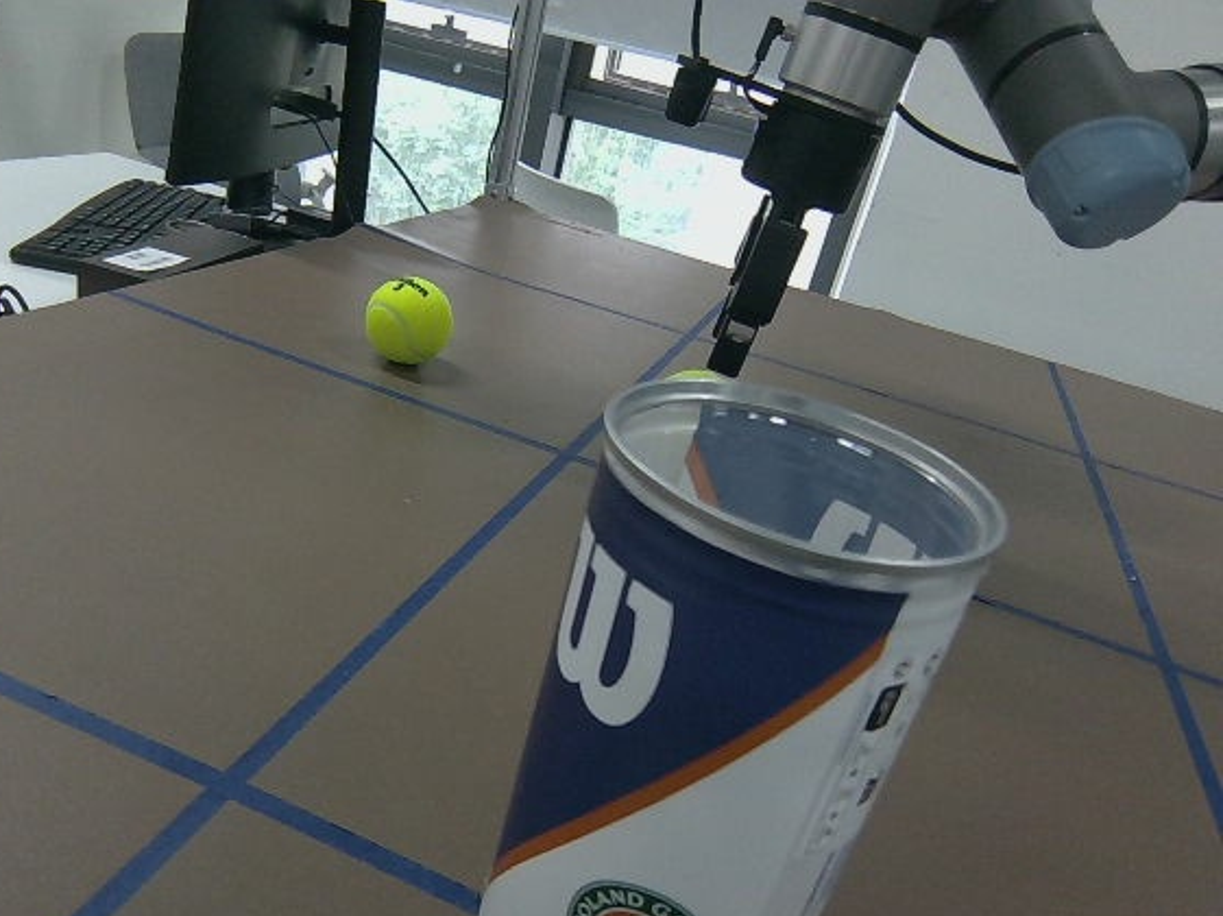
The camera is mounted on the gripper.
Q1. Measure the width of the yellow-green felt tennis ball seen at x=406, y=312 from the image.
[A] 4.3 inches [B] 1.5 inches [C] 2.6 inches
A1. [C]

